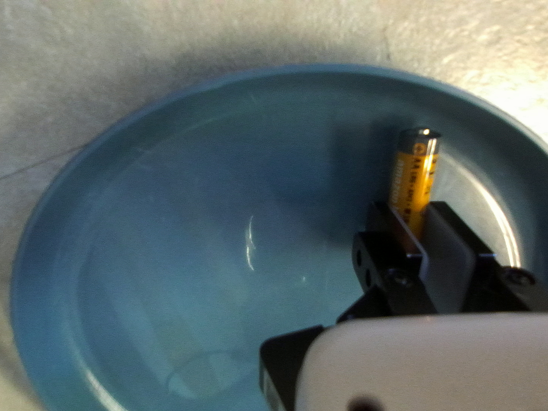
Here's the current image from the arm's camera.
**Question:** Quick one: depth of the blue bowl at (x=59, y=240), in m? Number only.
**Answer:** 0.164

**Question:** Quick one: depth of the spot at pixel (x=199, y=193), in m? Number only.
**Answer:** 0.164

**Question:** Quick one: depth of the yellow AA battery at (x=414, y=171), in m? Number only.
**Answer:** 0.142

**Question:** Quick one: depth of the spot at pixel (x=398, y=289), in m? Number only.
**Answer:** 0.112

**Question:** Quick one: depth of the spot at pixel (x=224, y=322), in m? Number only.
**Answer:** 0.193

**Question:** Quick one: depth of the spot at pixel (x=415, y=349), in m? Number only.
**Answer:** 0.075

